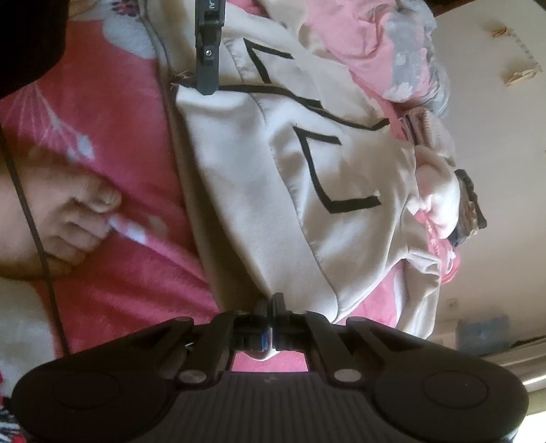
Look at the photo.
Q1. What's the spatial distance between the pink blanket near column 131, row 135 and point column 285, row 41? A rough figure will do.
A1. 0.37 m

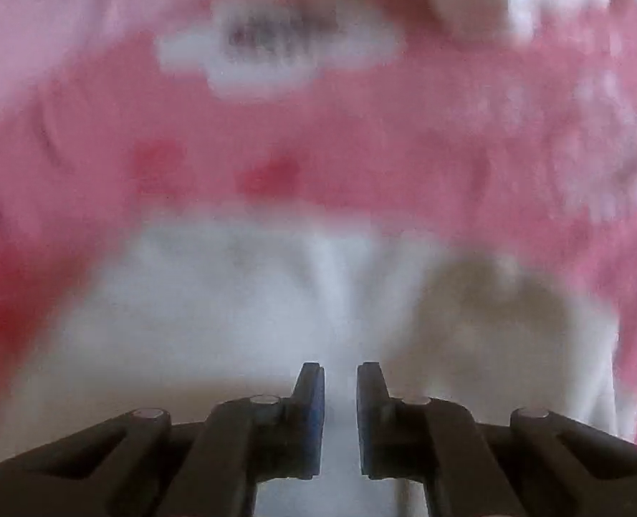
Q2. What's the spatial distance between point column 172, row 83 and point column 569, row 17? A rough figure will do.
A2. 0.40 m

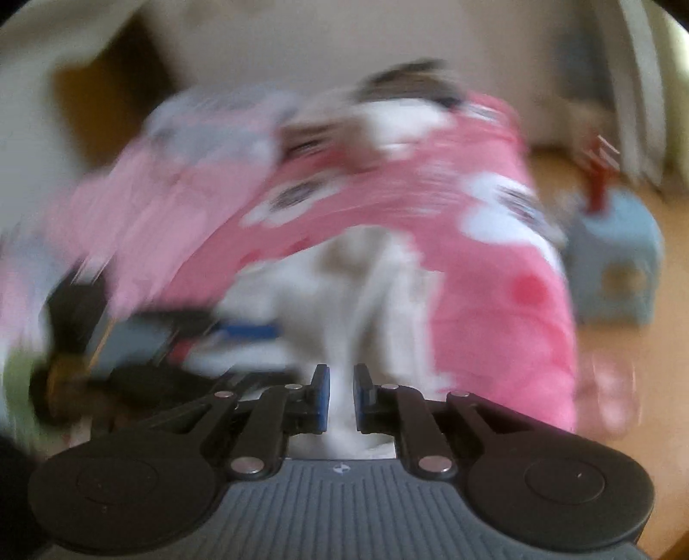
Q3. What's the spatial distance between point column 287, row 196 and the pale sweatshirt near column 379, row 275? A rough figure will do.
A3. 0.48 m

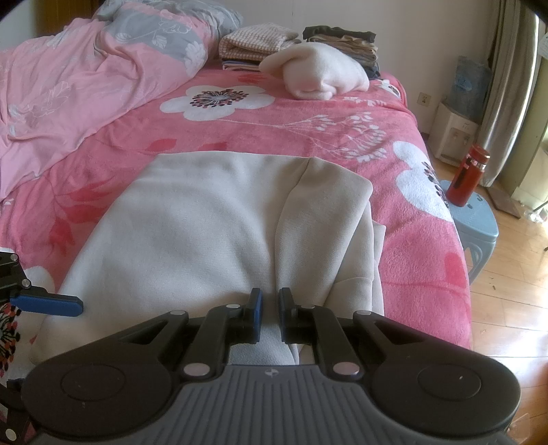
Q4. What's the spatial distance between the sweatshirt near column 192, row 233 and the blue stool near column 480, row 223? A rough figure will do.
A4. 0.83 m

